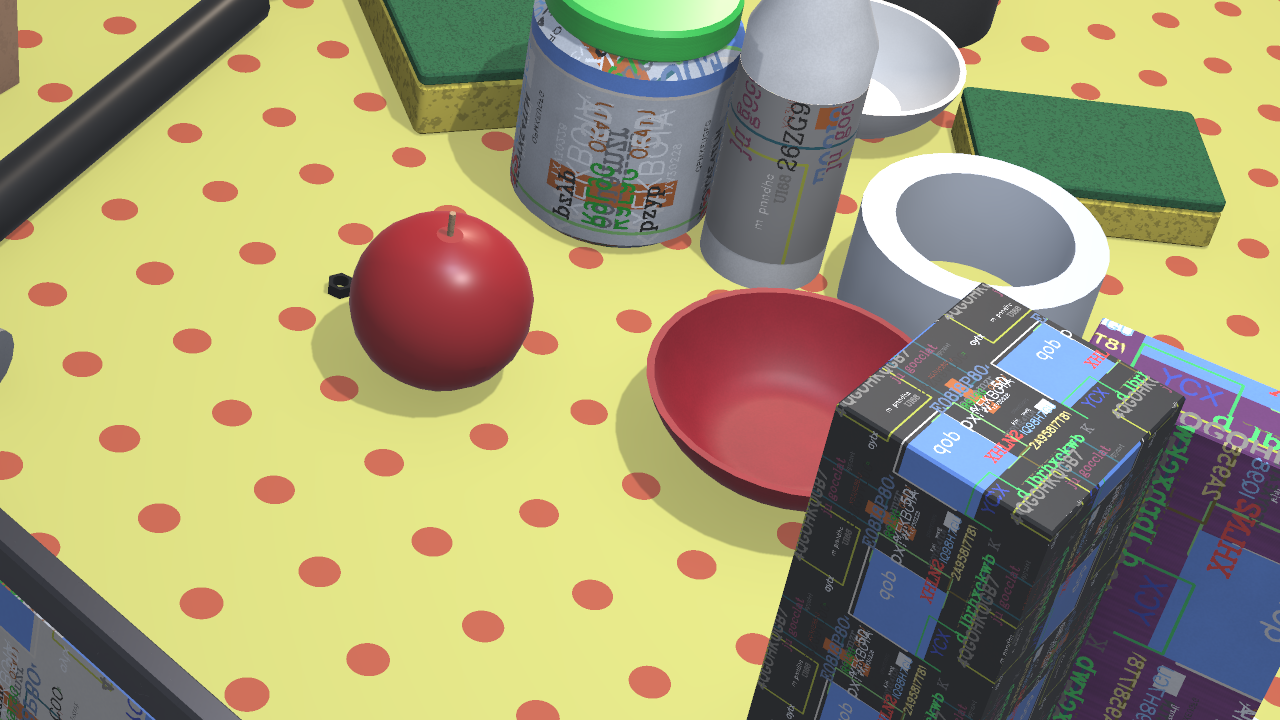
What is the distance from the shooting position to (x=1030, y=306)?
88.8 cm

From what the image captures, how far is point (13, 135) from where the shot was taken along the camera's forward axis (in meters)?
0.948

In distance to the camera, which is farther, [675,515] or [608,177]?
[608,177]

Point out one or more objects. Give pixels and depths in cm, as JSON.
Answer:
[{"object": "sponge", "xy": [1102, 159], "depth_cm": 101.6}]

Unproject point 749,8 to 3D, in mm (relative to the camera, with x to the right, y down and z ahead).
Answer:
(55, -176, 1119)

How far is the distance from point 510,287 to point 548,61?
0.118 metres

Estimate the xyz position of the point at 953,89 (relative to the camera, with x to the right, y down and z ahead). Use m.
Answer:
(0.145, -0.125, 1.034)

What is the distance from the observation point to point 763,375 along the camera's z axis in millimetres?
895

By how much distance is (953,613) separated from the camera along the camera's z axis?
24.25 inches

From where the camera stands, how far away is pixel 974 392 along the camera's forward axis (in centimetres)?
61.9

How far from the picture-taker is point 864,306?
0.920 metres

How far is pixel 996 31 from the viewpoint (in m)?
1.139

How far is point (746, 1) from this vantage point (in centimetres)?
112.3

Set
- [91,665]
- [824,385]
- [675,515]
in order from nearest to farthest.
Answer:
1. [91,665]
2. [675,515]
3. [824,385]

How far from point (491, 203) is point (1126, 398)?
15.74 inches

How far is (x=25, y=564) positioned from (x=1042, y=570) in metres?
0.267

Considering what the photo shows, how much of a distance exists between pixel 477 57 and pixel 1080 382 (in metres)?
0.432

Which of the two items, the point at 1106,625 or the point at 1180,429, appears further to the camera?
the point at 1106,625
